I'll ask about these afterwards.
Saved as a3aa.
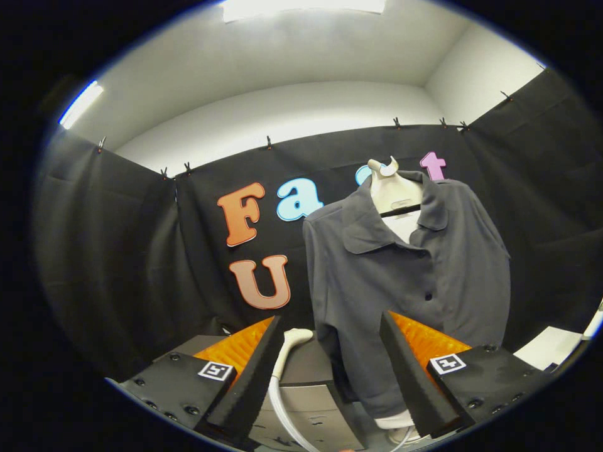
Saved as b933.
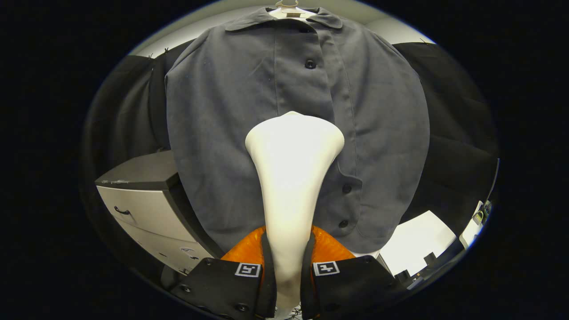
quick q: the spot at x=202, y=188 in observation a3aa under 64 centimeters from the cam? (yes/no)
no

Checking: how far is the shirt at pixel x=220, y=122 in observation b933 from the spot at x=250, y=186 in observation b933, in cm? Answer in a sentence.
The spot at x=250, y=186 in observation b933 lies at a distance from the shirt at pixel x=220, y=122 in observation b933 of about 10.8 centimeters.

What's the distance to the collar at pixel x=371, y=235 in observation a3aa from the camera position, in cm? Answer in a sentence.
The depth of the collar at pixel x=371, y=235 in observation a3aa is 35.4 centimeters.

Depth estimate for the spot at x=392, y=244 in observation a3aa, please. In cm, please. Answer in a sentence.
The image puts the spot at x=392, y=244 in observation a3aa at a depth of 33.9 centimeters.

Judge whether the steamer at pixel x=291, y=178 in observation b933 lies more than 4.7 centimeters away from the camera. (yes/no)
yes

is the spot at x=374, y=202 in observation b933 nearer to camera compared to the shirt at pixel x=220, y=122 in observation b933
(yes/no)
no

